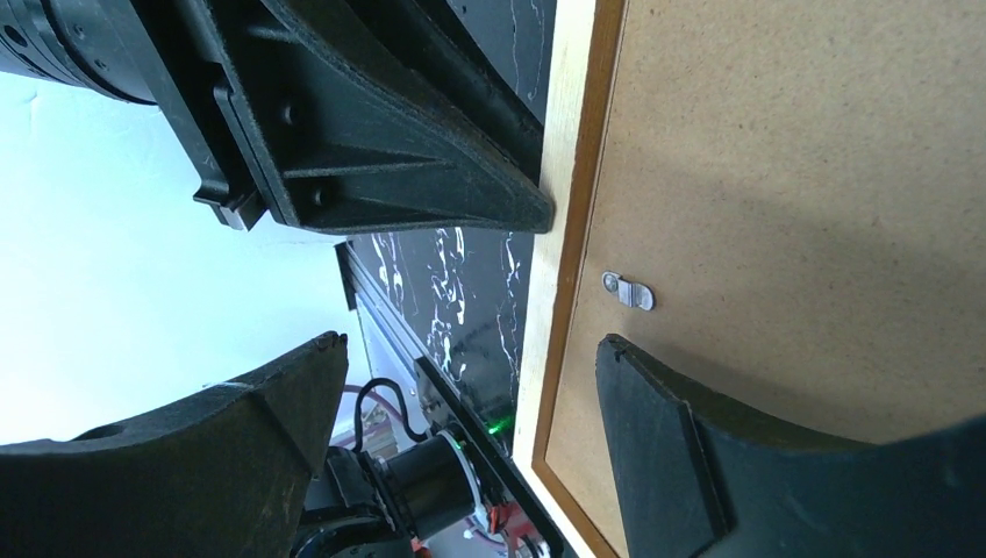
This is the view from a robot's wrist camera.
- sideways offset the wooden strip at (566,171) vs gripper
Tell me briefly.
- Should be 1.1 inches to the right.
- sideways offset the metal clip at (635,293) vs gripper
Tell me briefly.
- Should be 1.9 inches to the right.
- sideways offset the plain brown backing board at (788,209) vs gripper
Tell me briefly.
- Should be 2.6 inches to the right.
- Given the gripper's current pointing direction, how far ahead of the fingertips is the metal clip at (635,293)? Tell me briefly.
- About 0.3 inches, forward only.
